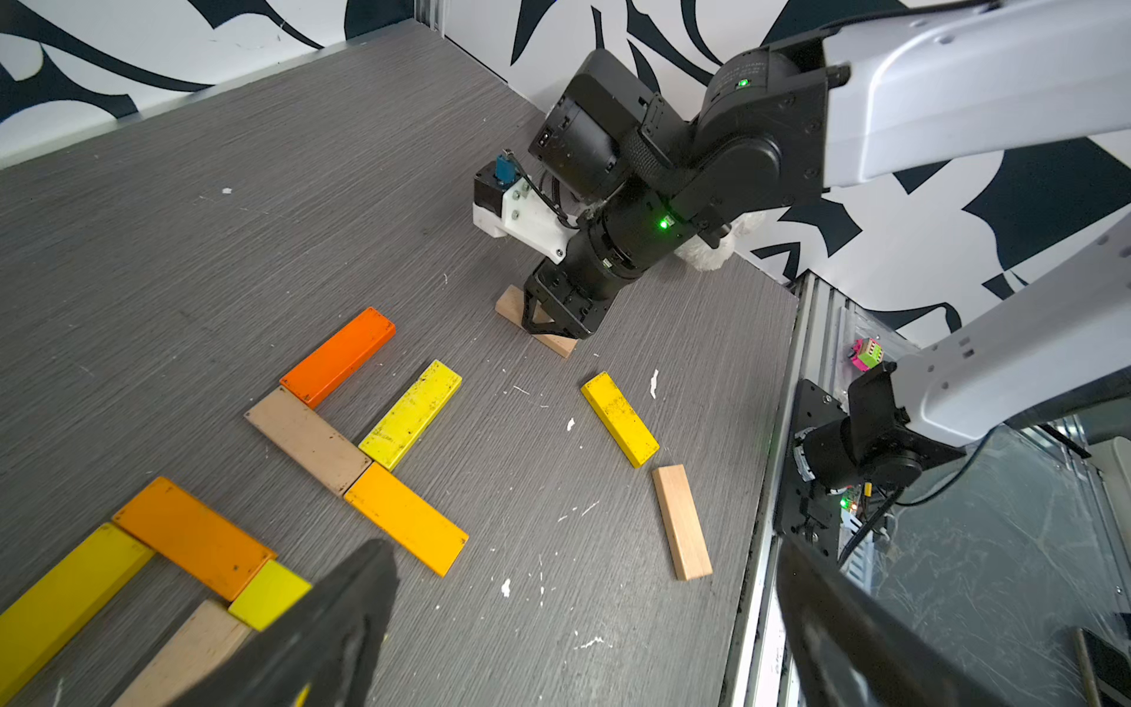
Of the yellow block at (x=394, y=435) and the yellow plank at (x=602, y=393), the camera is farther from the yellow plank.
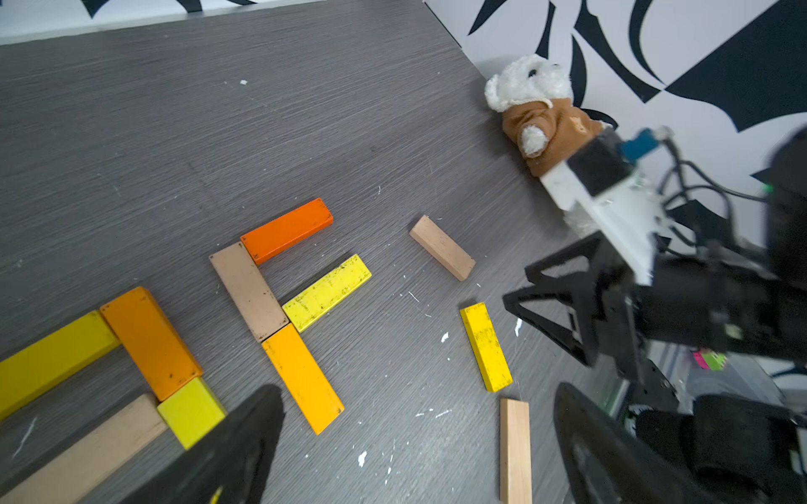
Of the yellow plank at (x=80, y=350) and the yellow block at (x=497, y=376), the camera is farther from the yellow block.
